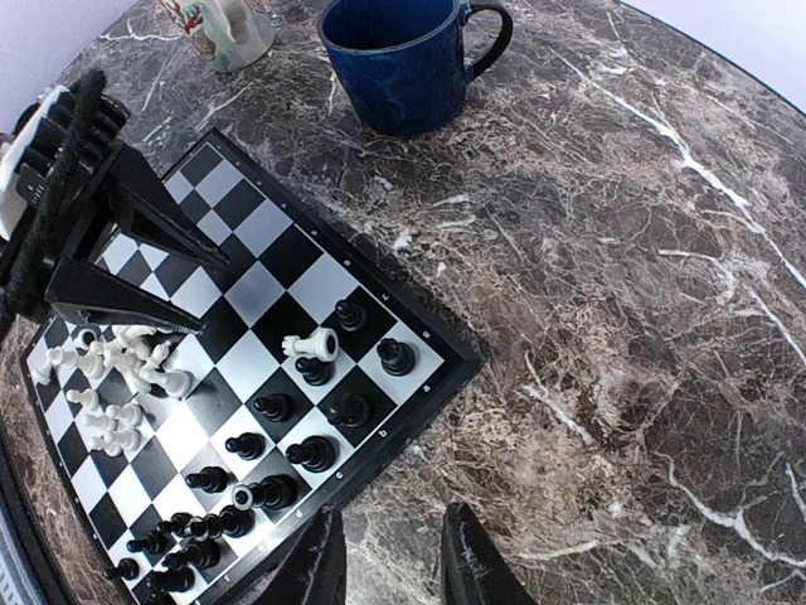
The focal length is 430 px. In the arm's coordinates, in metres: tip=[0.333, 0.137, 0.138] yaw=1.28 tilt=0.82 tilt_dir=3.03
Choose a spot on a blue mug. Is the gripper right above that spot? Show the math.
Blue mug: at (403, 57)
Where the gripper would land: (440, 486)
Error right in the picture: about -0.001 m
Error up in the picture: about 0.218 m
Picture right, in the arm's axes = (cos(yaw), sin(yaw)) = (cos(1.28), sin(1.28)) = (0.287, 0.958)
Picture up, in the arm's axes = (-sin(yaw), cos(yaw)) = (-0.958, 0.287)
Move = error right * picture right + error up * picture up = -0.001 * (0.287, 0.958) + 0.218 * (-0.958, 0.287) = (-0.209, 0.062) m
Goal = tip + move = (0.333, 0.137) + (-0.209, 0.062) = (0.124, 0.199) m
Distance to move = sqrt((-0.209)^2 + 0.062^2) = 0.218 m
Lined up (within 0.02 m)? 0.218 >= 0.02, so no
